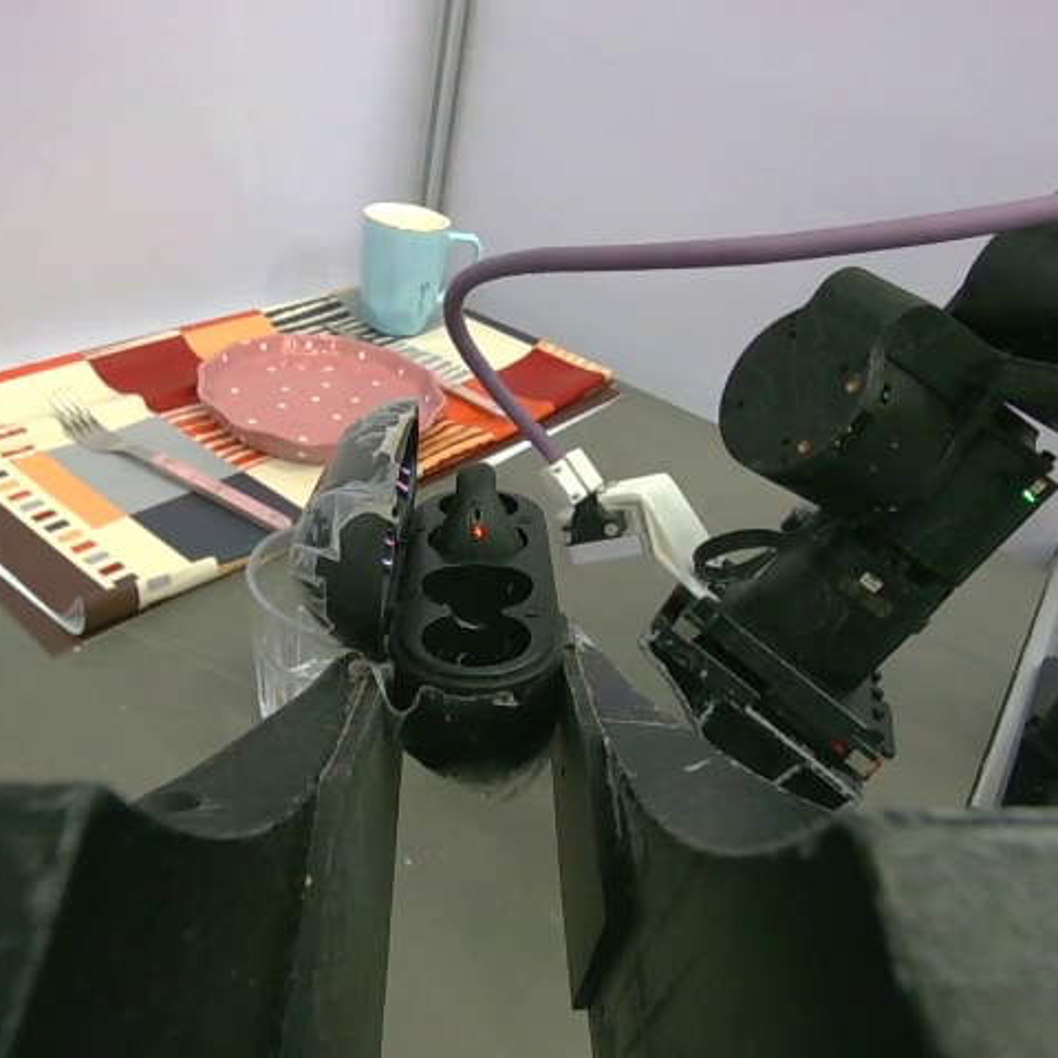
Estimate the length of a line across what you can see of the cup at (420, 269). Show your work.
True size ≈ 12.2 cm
Endpoints: (417, 332), (424, 207)
Size in pixels = √((424 − 417)² + (332 − 207)²) = 125 px
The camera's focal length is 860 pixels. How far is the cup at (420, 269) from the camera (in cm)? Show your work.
Depth = focal length × true size / size in pixels = 860 × 12.2 / 125 = 83.9 cm
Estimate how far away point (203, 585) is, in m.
0.506
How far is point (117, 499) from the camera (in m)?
0.562
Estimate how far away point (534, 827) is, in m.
0.404
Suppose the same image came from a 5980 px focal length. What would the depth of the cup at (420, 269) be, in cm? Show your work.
Depth = focal length × true size / size in pixels = 5980 × 12.2 / 125 = 583.6 cm
